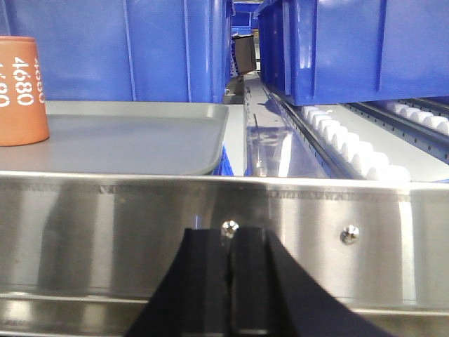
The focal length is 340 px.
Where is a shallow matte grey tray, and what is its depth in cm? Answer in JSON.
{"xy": [140, 140], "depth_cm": 31.1}
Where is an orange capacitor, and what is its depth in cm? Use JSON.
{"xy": [21, 91], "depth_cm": 26.8}
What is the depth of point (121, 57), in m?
0.404
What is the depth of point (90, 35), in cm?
39.8
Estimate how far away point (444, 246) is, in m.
0.149
